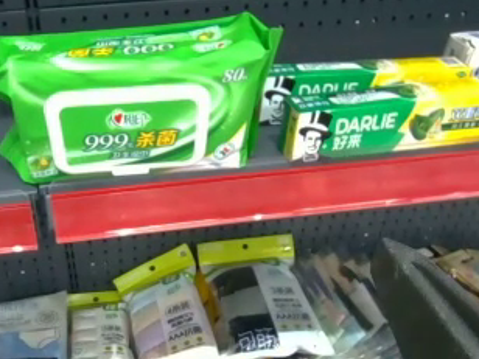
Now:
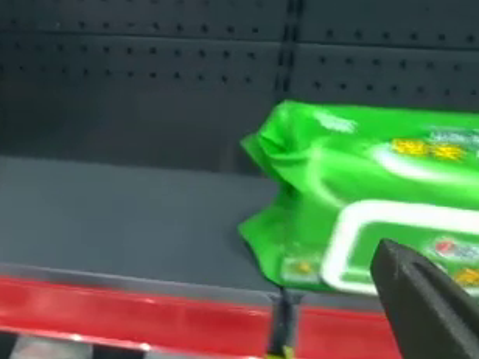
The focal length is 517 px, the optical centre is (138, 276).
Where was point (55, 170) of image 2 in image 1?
out of view
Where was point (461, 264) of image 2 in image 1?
[137, 131]
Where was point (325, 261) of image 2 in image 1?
[53, 152]
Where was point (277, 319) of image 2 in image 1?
[36, 210]
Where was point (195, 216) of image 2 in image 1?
out of view
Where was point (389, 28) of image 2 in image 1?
out of view
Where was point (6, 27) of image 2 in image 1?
out of view
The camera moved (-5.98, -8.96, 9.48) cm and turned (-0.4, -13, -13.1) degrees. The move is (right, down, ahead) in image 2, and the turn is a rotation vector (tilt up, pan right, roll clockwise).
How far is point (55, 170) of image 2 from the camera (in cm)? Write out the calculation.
In image 1: out of view, so can't triangulate
Estimated depth ≈ 43.5 cm
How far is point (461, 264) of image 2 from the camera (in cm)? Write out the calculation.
In image 1: (137, 131)
Lens distortion: small
Without the rotation = (137, 131) rotated by (0.4, 13, 13.1) degrees = (290, 140)
Disparity in x = 290 - 461 = -171 px
Pixels from centre = 290 - 138 = 152 px
Depth = (focal length · move right - pixels from centre · move ahead) / disparity = (517 · (-5.98) - 152 · 9.48) / (-171) = (-3091.66 - 1440.96) / (-171) = -4532.62 / (-171) = 26.5 cm
